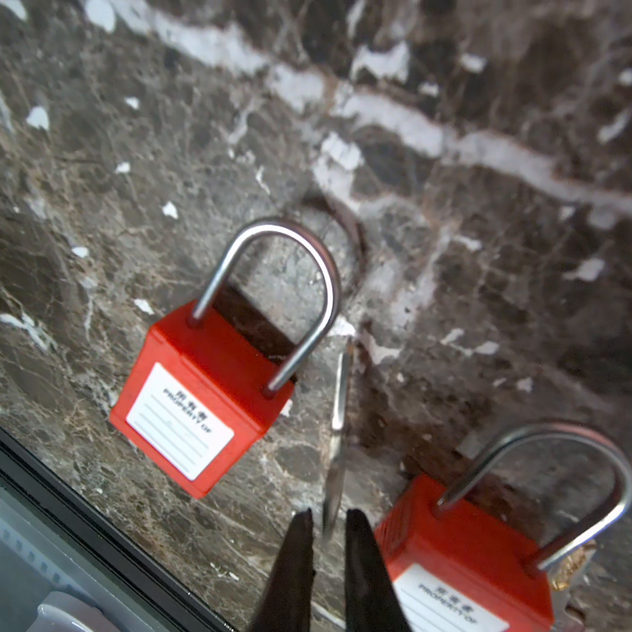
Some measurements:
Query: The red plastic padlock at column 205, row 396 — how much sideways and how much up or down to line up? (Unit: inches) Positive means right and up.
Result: -1.2, +1.2
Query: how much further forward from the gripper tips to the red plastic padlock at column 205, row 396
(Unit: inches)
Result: 0.5
